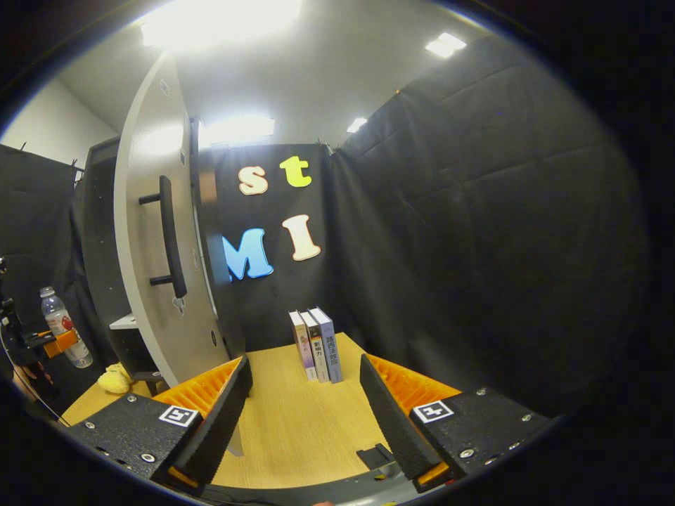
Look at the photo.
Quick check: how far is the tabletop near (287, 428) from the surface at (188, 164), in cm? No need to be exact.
Somewhere around 77 centimeters.
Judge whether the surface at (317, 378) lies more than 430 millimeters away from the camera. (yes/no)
Yes
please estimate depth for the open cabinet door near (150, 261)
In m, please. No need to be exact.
The camera is 0.17 meters from the open cabinet door near (150, 261).
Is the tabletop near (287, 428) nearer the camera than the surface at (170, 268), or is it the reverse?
The surface at (170, 268), by the look of it.
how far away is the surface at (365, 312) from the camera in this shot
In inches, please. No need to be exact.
I'd estimate 46 inches.
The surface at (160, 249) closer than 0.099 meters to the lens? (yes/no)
No
